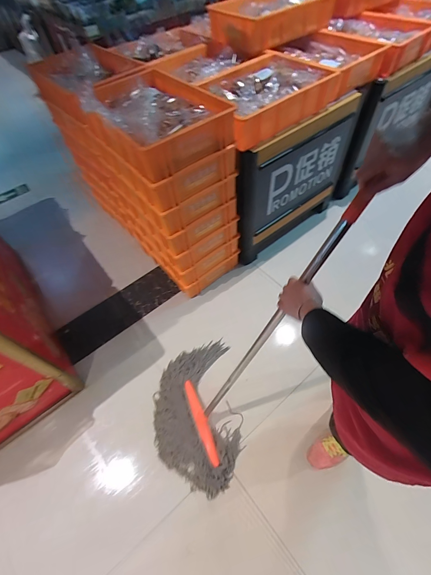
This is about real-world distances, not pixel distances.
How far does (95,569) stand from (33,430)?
0.592 meters

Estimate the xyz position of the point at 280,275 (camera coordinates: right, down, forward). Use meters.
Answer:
(0.388, -0.071, 1.625)

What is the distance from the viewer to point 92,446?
3.863 feet

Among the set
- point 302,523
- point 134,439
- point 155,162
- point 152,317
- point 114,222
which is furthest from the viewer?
point 114,222

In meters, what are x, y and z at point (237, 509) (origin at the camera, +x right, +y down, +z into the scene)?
(0.083, 0.826, 1.012)

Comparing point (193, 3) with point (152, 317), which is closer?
point (152, 317)

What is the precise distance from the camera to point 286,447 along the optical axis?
1101 mm

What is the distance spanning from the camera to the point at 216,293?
1.564 m

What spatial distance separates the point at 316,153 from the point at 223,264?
718mm

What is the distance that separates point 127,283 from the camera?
167.4cm

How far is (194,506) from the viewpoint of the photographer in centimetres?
102.7

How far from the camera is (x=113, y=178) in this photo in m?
1.369

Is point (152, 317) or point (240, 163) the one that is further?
point (152, 317)

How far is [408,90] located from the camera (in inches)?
56.13

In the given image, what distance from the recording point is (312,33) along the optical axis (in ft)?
4.317

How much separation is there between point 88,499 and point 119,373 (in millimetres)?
504

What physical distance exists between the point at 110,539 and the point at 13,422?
60.7 centimetres

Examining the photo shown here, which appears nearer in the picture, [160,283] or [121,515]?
[121,515]

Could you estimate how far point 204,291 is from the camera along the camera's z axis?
1.563 m

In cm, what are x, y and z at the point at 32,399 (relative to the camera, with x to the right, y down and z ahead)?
(-76.8, 47.0, 114.5)

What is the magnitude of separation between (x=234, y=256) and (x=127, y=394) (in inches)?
35.34

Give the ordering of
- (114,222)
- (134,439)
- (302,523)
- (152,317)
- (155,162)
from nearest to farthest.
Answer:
(155,162)
(302,523)
(134,439)
(152,317)
(114,222)

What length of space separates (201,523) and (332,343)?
98.3 centimetres
